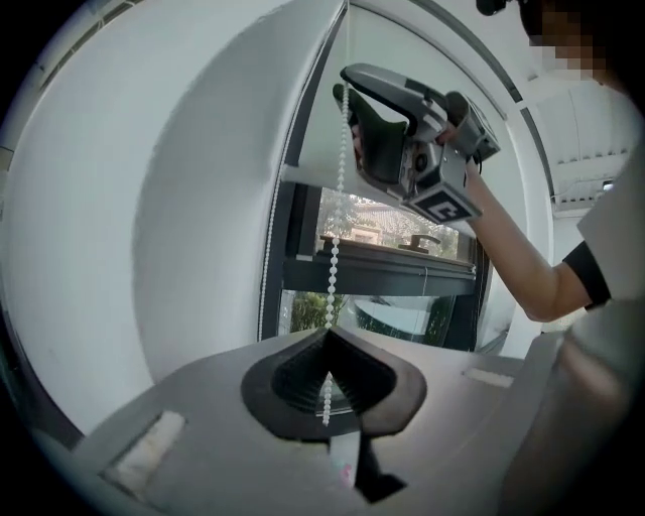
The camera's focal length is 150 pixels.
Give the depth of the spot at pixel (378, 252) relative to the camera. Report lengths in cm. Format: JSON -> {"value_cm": 34}
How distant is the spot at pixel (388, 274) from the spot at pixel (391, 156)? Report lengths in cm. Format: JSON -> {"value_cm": 27}
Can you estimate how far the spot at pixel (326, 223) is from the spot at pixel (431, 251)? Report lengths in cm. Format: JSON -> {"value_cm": 37}
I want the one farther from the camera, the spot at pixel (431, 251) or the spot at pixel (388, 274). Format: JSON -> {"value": "spot at pixel (431, 251)"}
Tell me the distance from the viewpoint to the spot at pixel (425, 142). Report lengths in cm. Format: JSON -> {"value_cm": 12}
